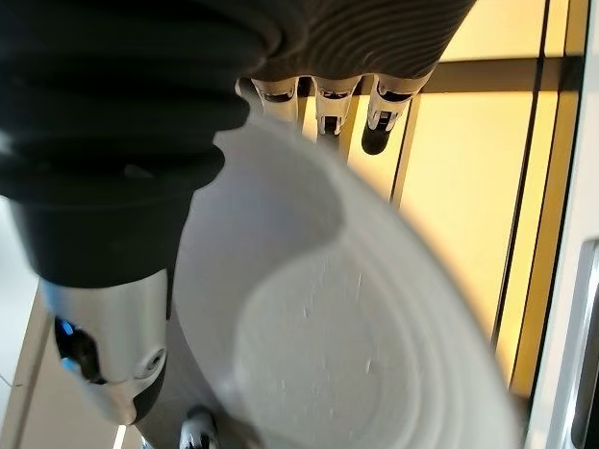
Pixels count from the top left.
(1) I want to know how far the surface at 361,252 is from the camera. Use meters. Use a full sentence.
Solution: The camera is separated from the surface at 361,252 by 0.118 meters.
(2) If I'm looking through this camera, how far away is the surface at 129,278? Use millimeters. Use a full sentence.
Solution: From the lens, the surface at 129,278 is about 62 millimeters away.
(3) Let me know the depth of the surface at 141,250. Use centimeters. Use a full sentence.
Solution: In this image, the depth of the surface at 141,250 is roughly 6.0 centimeters.
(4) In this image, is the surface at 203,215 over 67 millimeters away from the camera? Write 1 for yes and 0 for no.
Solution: 1
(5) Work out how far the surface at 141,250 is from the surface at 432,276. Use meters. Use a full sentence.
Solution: The distance separating the surface at 141,250 and the surface at 432,276 is roughly 0.095 meters.
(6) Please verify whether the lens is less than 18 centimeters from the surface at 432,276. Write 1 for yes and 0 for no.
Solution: 1
